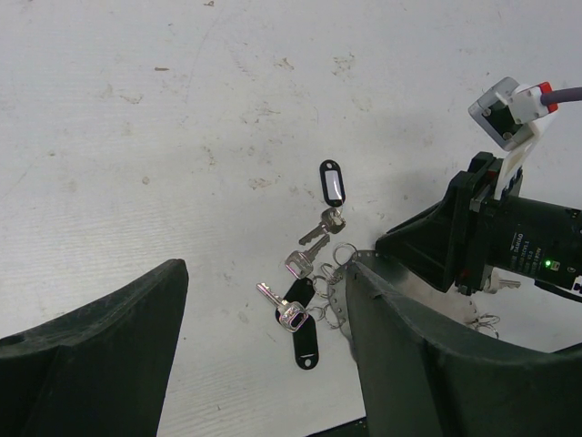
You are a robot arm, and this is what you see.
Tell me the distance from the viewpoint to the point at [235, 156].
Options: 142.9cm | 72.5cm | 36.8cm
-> 36.8cm
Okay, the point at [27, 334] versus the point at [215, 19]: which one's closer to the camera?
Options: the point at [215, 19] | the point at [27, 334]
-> the point at [27, 334]
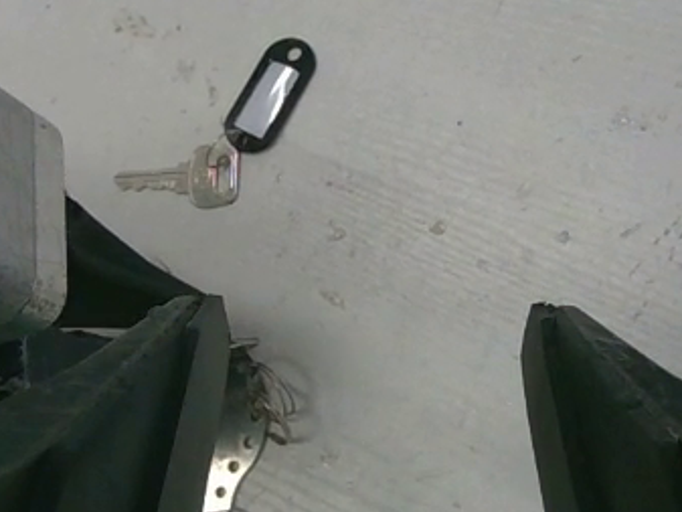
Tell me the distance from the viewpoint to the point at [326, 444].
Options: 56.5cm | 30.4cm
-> 30.4cm
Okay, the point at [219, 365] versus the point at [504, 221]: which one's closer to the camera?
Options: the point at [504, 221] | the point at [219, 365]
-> the point at [219, 365]
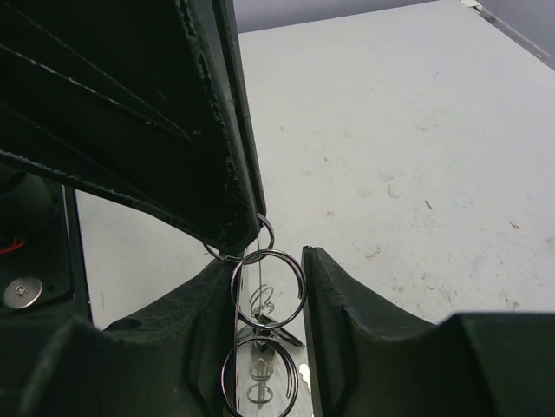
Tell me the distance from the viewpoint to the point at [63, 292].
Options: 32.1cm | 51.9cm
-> 32.1cm
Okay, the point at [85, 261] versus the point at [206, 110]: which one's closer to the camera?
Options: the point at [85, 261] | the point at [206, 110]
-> the point at [206, 110]
